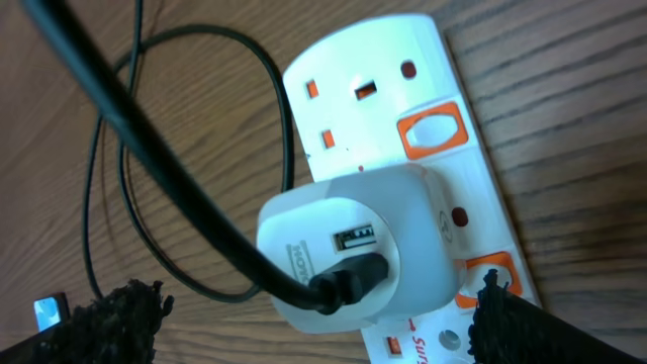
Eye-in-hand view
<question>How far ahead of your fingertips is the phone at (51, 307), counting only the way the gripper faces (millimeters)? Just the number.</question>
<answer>190</answer>
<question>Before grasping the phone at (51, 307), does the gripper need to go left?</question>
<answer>yes</answer>
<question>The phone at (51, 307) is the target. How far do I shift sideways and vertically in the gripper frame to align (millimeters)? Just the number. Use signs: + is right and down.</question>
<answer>-295, 202</answer>
